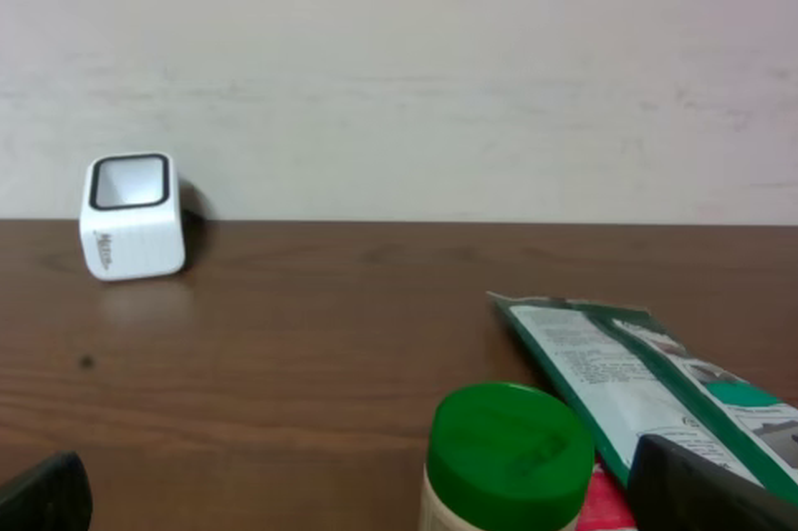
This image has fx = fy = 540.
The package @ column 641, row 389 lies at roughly 0.296 m from the camera.
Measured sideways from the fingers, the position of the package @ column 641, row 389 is 0.161 m to the right.
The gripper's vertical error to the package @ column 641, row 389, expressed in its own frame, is 0.099 m down.
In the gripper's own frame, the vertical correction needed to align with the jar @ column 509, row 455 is 0.072 m down.
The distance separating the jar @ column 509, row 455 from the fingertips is 0.133 m.
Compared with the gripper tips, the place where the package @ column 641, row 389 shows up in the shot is higher.
